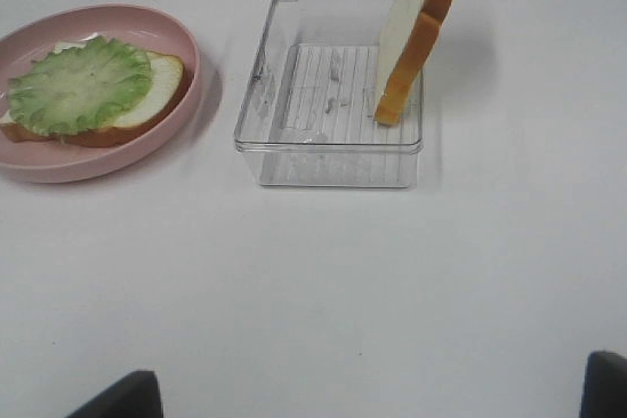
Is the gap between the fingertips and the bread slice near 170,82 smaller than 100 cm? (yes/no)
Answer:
Yes
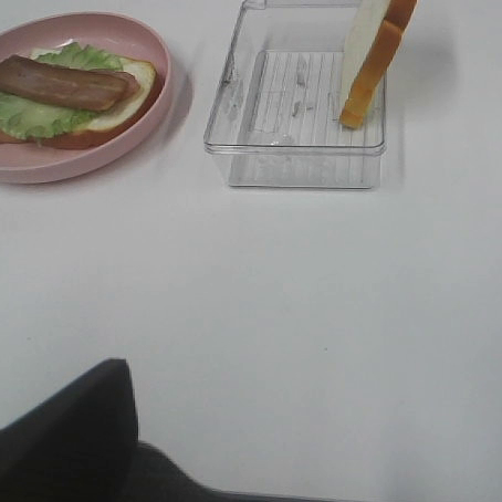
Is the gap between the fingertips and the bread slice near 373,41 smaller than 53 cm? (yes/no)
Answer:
Yes
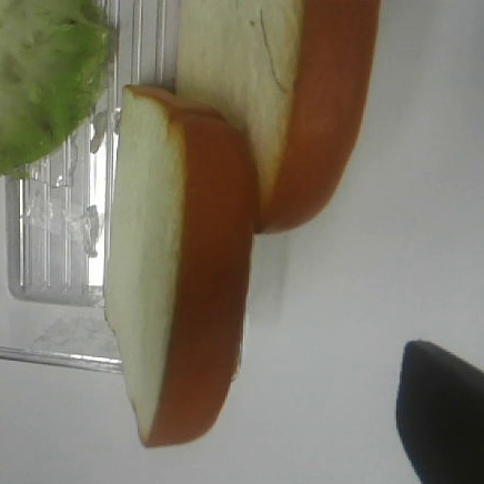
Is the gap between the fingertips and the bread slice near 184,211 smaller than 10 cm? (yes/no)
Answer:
Yes
